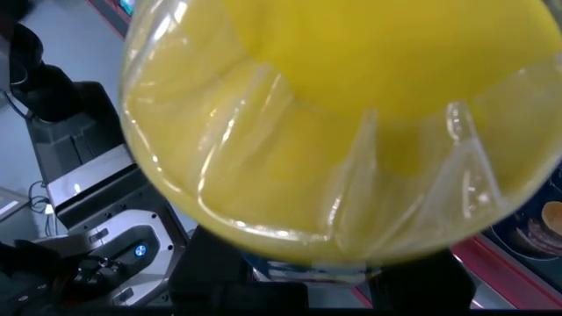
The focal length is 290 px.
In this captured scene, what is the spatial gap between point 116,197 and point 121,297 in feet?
0.519

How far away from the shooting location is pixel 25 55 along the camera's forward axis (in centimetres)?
44.7

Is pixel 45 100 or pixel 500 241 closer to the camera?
pixel 500 241

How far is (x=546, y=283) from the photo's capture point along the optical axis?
242 millimetres

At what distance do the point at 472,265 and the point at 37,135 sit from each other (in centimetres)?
68.7

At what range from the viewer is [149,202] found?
470 millimetres

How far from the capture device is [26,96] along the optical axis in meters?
0.483

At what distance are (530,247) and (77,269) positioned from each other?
51.2cm

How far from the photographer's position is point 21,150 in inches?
62.88

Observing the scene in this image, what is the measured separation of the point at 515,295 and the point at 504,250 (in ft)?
0.153

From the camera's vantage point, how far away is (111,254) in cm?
43.2

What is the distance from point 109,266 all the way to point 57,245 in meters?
0.076

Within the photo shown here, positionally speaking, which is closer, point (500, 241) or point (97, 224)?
point (500, 241)

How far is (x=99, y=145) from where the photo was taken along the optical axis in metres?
0.507

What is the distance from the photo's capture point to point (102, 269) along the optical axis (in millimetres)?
411

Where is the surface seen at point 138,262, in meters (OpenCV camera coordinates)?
(-0.210, 0.155, 0.431)

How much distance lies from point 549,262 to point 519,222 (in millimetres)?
50

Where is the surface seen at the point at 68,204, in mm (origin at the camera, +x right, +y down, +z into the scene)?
(-337, 73, 461)

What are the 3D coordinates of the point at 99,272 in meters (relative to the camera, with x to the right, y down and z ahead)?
(-0.253, 0.161, 0.407)

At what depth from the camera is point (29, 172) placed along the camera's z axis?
5.012 ft
